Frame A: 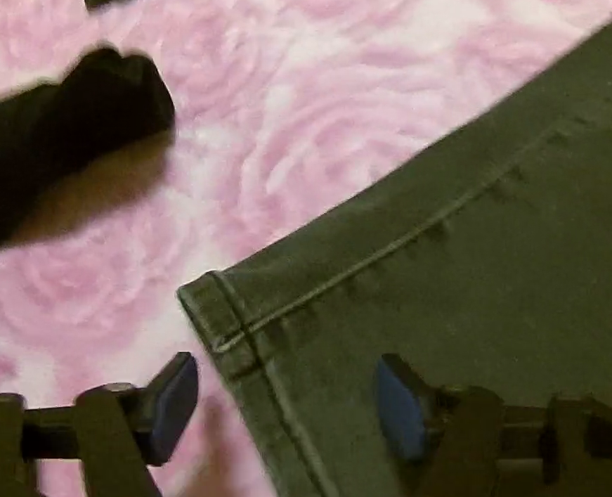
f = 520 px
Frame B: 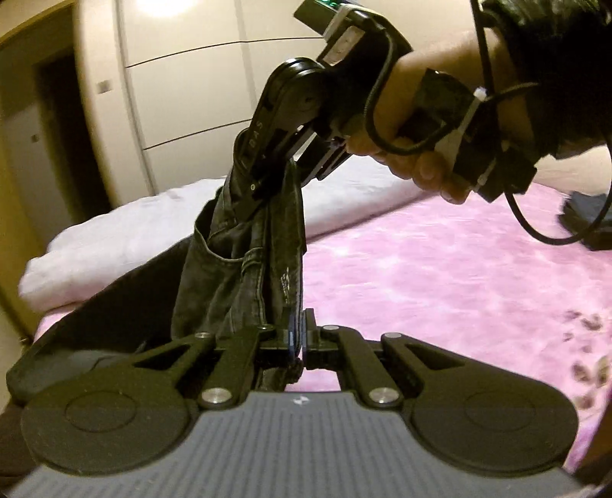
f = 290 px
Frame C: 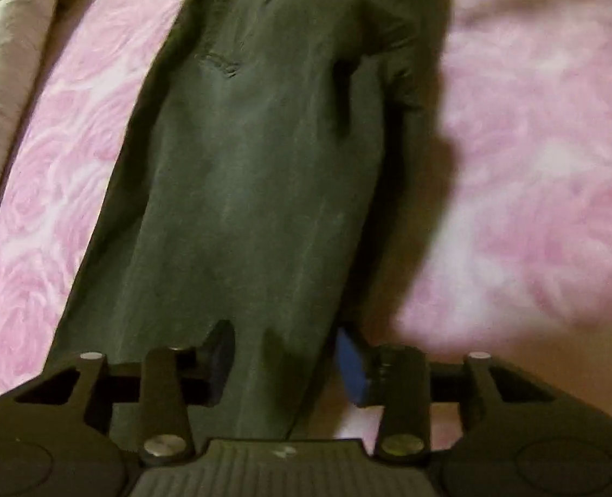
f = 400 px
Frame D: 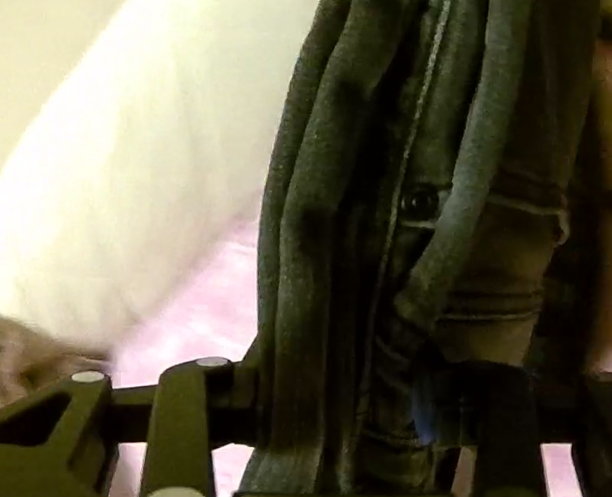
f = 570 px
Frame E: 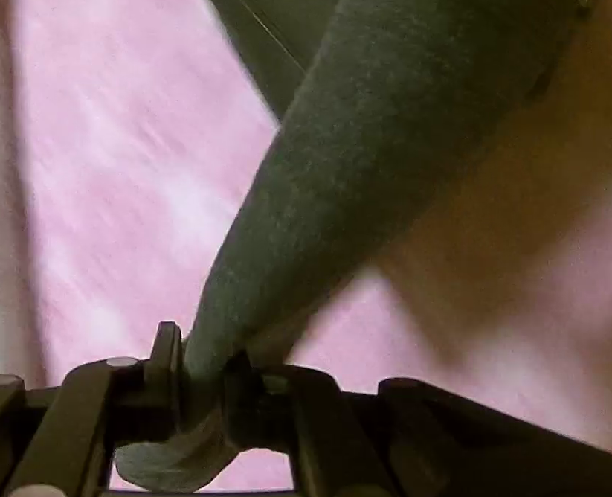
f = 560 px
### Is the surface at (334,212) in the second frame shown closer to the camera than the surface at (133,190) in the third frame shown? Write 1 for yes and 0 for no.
0

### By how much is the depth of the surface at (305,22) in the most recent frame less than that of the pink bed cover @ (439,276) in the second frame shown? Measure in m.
0.231

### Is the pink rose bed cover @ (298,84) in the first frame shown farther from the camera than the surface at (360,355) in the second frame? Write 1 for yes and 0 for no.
1

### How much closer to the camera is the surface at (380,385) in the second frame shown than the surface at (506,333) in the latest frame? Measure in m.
0.283

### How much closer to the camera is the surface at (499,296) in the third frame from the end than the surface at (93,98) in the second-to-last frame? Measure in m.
0.483

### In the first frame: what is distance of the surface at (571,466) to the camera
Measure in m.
0.071

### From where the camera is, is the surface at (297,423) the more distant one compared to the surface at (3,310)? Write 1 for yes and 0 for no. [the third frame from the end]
0

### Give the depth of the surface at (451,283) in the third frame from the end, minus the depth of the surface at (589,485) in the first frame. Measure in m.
0.123

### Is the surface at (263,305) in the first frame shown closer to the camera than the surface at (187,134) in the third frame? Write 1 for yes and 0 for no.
1

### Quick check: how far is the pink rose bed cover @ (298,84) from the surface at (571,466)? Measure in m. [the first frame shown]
0.226

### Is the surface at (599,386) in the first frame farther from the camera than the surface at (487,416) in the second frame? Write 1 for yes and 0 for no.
1

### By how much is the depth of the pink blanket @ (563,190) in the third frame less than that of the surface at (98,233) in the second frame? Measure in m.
0.639

